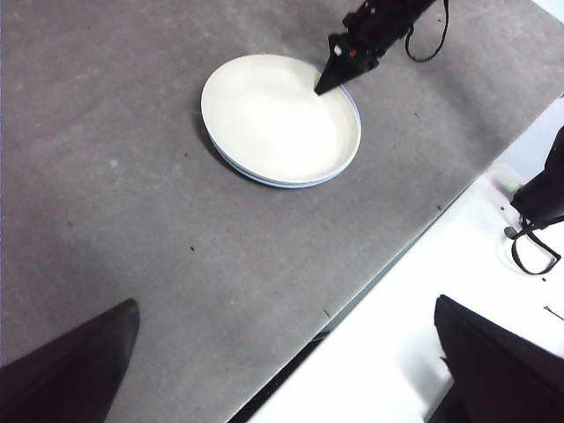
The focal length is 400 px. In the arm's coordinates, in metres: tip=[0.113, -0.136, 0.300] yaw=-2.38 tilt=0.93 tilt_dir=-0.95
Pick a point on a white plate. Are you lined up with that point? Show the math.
White plate: at (291, 137)
Spot straight below the gripper: (231, 409)
Error right in the image ≈ 0.053 m
Error up in the image ≈ 0.318 m
Image right, in the arm's axes = (cos(yaw), sin(yaw)) = (cos(-2.38), sin(-2.38)) = (-0.724, -0.690)
Image up, in the arm's axes = (-sin(yaw), cos(yaw)) = (0.690, -0.724)
Move = error right × image right + error up × image up = 0.053 × (-0.724, -0.690) + 0.318 × (0.690, -0.724) = (0.181, -0.267) m
Target = tip + move = (0.113, -0.136) + (0.181, -0.267) = (0.294, -0.403) m
Length of the move = √(0.181² + (-0.267)²) = 0.323 m
Lined up (within 0.02 m)? 0.323 ≥ 0.02, so no
